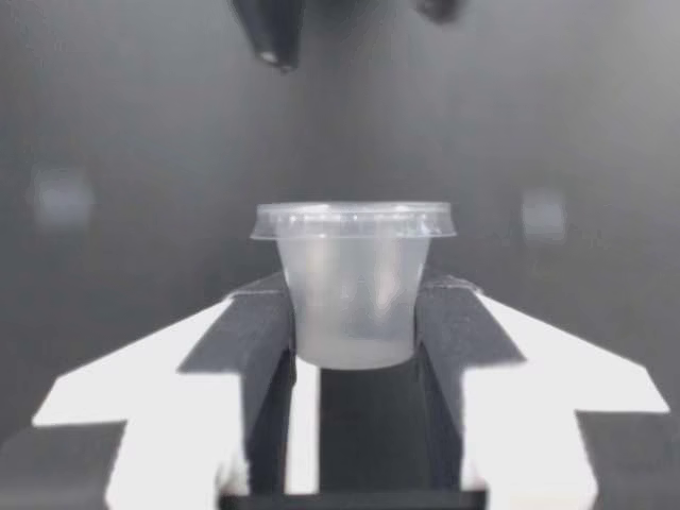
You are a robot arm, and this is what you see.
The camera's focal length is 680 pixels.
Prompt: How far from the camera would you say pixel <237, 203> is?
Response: Roughly 0.299 m.

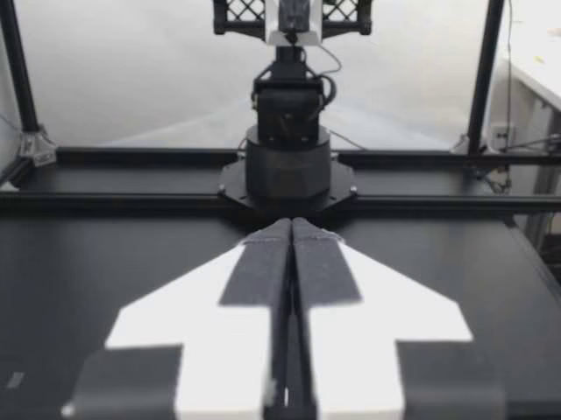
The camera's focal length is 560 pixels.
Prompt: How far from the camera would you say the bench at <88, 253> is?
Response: Roughly 0.692 m.

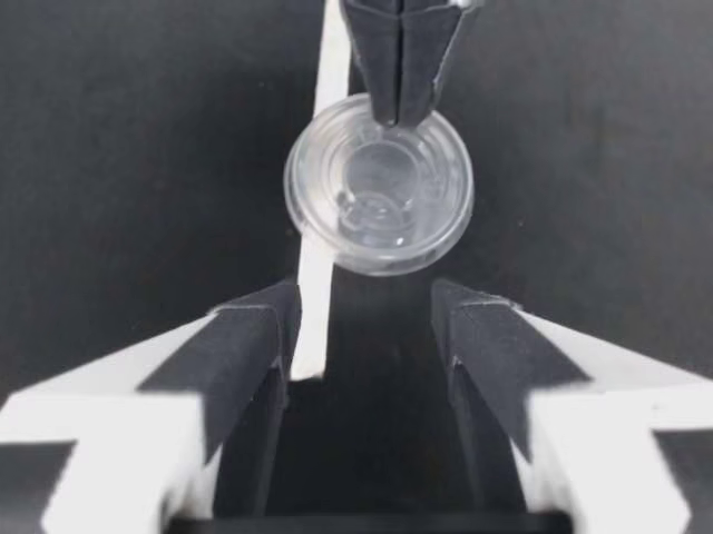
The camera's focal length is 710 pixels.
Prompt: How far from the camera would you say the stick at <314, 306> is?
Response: Roughly 0.188 m.

